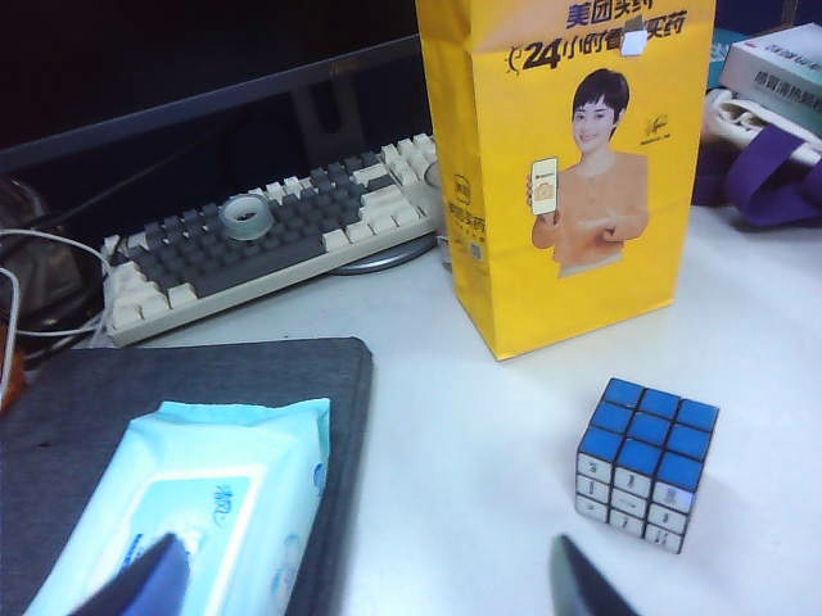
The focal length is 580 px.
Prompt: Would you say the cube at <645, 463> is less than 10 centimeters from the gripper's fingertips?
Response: No

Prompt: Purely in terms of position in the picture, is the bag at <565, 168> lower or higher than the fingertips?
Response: Higher

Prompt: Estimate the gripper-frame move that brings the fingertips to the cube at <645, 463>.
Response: Right by 11.8 centimeters, down by 12.7 centimeters, forward by 15.2 centimeters

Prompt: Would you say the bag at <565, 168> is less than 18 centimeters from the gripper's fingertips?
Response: No

